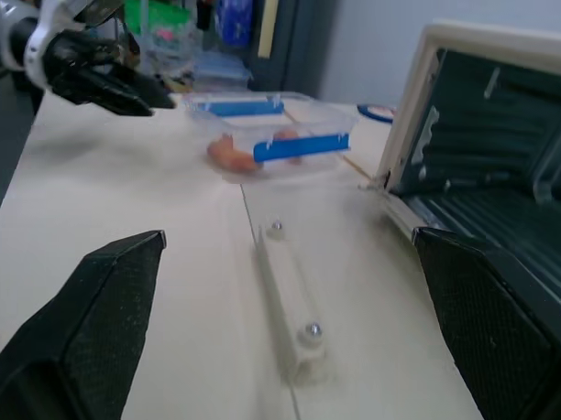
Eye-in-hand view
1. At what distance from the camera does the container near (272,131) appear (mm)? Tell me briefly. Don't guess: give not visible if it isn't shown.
381 millimetres from the camera.
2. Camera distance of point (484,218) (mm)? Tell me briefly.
Point (484,218) sits about 333 millimetres away.
